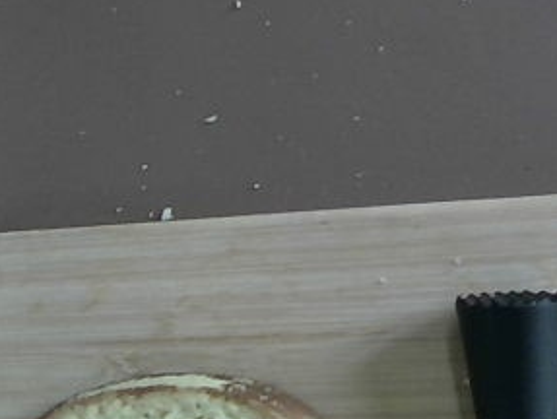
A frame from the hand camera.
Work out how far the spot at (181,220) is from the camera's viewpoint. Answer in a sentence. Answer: It's 29.1 centimetres away.
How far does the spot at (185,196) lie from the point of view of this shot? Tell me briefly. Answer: Close to 30.9 centimetres.
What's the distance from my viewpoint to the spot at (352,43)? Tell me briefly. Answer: Somewhere near 29.8 centimetres.
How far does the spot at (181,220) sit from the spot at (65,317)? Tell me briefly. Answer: About 5.0 centimetres.
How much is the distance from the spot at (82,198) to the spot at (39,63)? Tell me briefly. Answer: Estimated: 5.1 centimetres.
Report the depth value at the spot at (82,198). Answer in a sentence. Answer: That's 31.7 centimetres.
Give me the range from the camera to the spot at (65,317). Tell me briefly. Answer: Maybe 29.8 centimetres.
